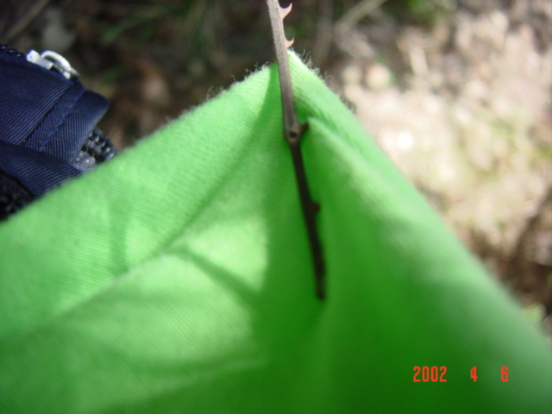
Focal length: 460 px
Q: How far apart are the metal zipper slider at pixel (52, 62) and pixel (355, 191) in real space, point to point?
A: around 4 inches
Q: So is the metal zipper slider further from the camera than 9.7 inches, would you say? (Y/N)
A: N
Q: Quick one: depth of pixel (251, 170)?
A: around 4 inches
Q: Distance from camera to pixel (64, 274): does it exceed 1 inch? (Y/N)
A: Y
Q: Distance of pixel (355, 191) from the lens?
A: around 3 inches
